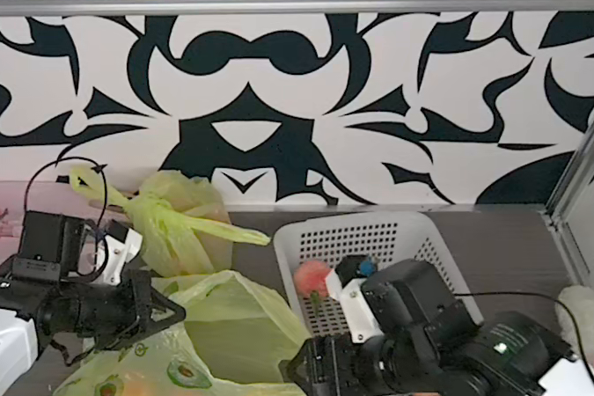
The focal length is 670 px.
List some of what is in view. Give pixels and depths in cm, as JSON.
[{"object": "aluminium frame bar", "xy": [146, 0], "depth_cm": 95.9}]
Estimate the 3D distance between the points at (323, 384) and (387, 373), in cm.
7.5
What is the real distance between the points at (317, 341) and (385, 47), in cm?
56.9
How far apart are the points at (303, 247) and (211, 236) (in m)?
0.167
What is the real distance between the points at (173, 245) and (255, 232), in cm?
12.9
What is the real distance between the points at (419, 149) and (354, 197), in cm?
14.7
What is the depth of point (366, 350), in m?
0.653
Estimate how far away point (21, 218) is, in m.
1.146
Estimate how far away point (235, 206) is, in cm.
123.9
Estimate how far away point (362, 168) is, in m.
1.213
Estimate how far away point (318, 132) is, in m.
1.151
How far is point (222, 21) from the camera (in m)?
0.993
